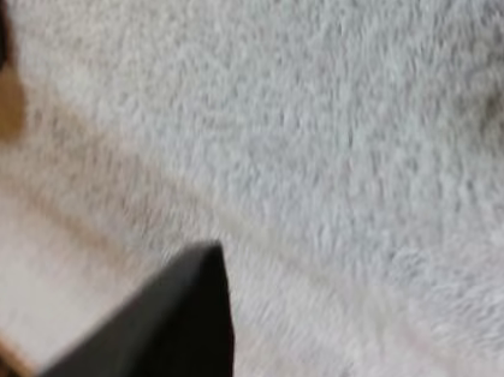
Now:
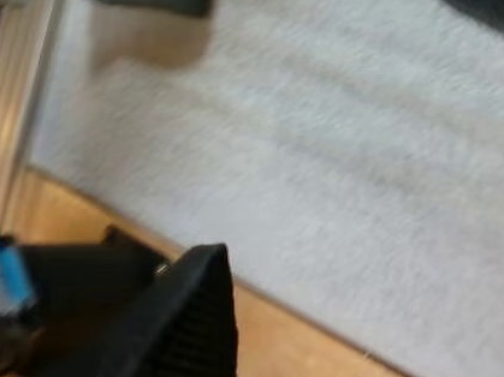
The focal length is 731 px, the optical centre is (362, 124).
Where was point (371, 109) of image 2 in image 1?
[254, 269]
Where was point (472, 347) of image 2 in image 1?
out of view
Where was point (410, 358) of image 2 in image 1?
out of view
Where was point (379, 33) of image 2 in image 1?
[235, 133]
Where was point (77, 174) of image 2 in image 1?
out of view
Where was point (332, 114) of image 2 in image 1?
hidden
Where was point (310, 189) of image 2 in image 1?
hidden
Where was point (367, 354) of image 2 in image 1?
out of view
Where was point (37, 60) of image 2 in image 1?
out of view
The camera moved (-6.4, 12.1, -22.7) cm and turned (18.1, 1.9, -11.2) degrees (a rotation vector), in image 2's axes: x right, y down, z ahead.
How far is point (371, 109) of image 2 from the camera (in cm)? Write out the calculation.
In image 1: (254, 269)
Lens distortion: small
Corrected for the turn = (254, 269) rotated by (-18.1, -1.9, 11.2) degrees = (161, 504)
Parallax in y = 504 − 109 = 395 px
Pixels from centre = 504 − 124 = 380 px
Depth = (focal length × move down − pixels from centre × move ahead) / parallax = (731 × 12.1 − 380 × (-22.7)) / 395 = (8845.1 − (-8626)) / 395 = 17471.1 / 395 = 44.2 cm
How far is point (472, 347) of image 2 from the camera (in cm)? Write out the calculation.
In image 1: out of view, so can't triangulate
Depth by eye ≈ 38.7 cm
